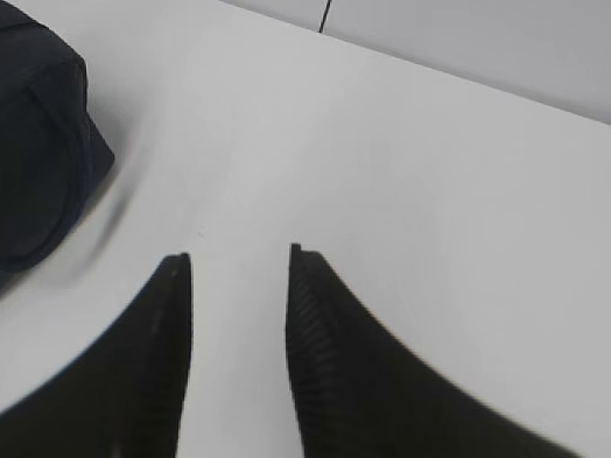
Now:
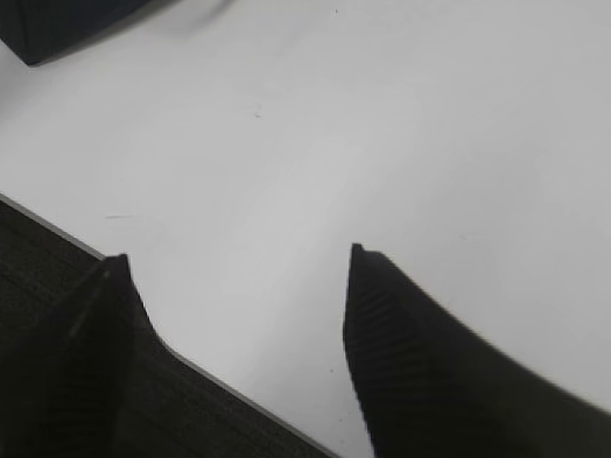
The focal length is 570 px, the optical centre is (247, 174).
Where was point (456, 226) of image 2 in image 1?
hidden
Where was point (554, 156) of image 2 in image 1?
hidden
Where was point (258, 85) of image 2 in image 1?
hidden
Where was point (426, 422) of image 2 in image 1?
on the gripper
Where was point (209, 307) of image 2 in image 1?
out of view
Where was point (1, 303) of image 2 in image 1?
out of view
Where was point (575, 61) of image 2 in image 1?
[394, 261]
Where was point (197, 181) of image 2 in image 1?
hidden
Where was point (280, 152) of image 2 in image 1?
hidden
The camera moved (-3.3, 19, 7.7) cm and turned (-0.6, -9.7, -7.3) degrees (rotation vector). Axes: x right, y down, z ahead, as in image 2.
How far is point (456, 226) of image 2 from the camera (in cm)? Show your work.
Match in image 1: hidden, so can't triangulate
Estimated depth ~ 37.0 cm
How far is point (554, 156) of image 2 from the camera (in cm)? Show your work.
Match in image 1: hidden, so can't triangulate
Estimated depth ~ 40.1 cm
